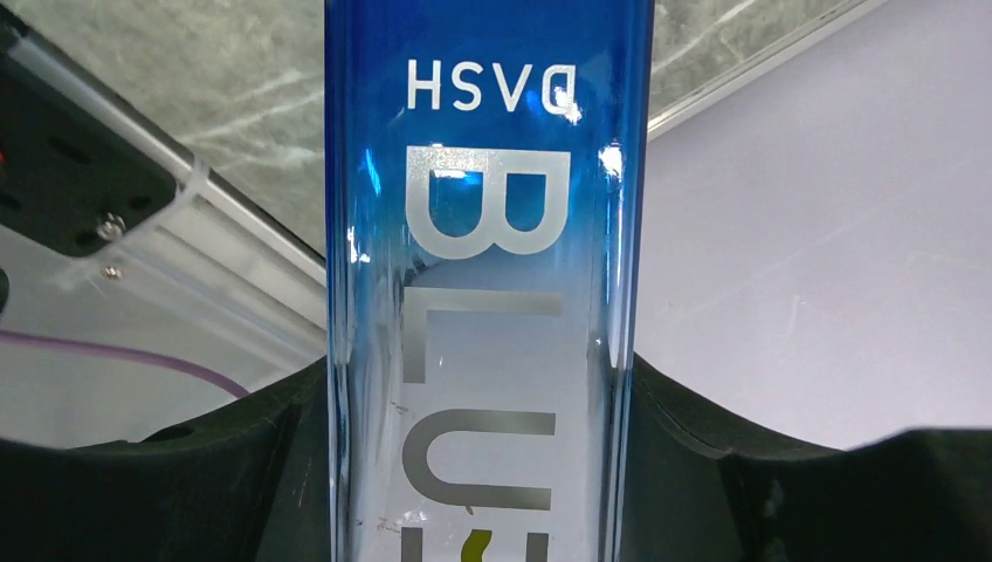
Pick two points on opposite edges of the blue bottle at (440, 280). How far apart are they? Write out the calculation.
Physical size ≈ 5.6 cm
Opposite edges: (330, 280), (634, 280)
Size in pixels = 634 - 330 = 304 px
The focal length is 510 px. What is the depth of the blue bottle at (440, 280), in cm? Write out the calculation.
Depth = focal length · physical size / size in pixels = 510 · 5.6 / 304 = 9.4 cm
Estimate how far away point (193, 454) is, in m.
0.061
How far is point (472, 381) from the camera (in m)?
0.094
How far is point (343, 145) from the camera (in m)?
0.089
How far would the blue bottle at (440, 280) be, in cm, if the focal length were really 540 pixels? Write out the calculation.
Depth = focal length · physical size / size in pixels = 540 · 5.6 / 304 = 9.9 cm
